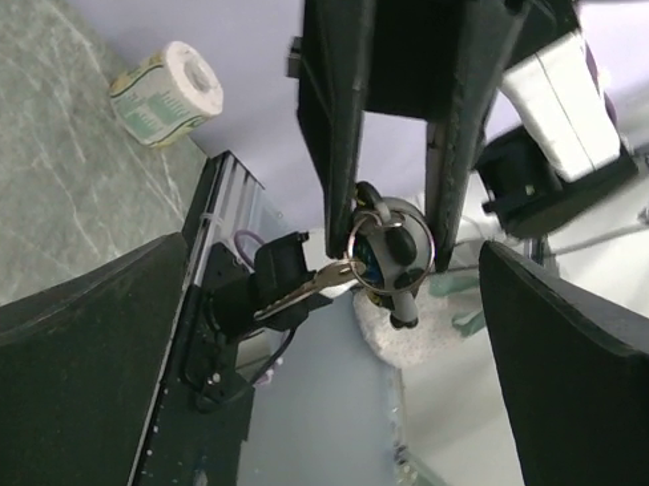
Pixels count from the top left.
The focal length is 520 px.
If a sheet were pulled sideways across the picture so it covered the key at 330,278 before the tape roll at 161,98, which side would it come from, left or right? right
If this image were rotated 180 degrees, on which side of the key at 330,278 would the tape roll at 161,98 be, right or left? right
